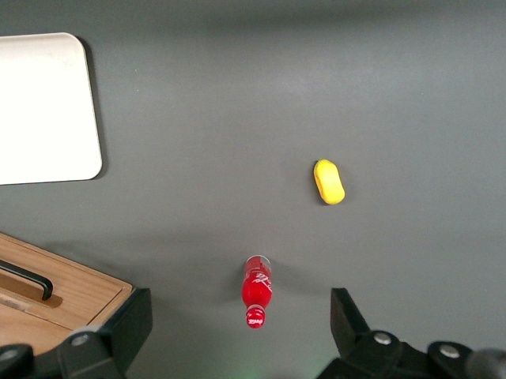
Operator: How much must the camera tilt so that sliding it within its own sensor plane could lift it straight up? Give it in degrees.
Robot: 80°
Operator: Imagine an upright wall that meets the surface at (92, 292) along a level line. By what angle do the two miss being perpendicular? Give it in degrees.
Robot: 88°
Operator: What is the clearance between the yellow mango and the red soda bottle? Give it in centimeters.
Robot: 16.3 cm
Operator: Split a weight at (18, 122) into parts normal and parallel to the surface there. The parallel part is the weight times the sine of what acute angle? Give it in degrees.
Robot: 0°
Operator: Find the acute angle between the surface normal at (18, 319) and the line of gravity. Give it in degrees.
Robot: 61°
